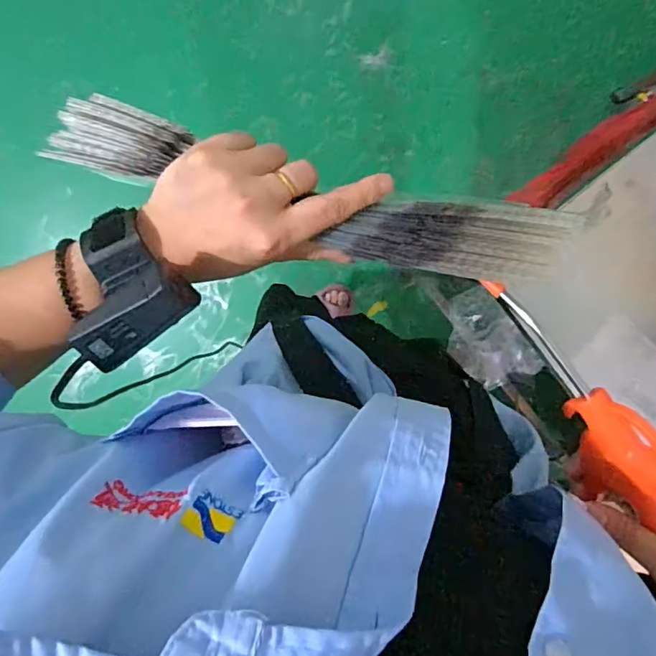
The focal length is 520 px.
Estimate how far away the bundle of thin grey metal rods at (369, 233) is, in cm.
30.6
